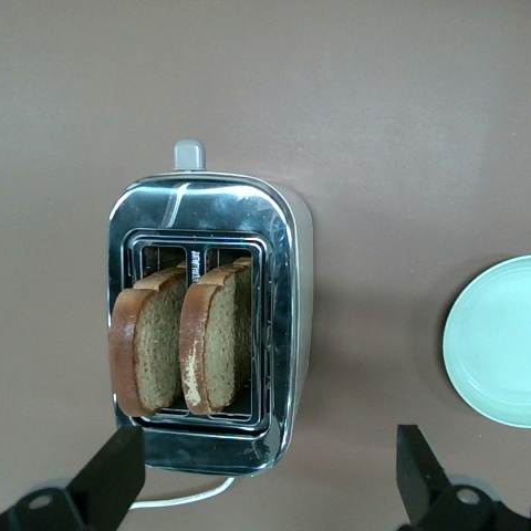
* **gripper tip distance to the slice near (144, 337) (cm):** 17.5
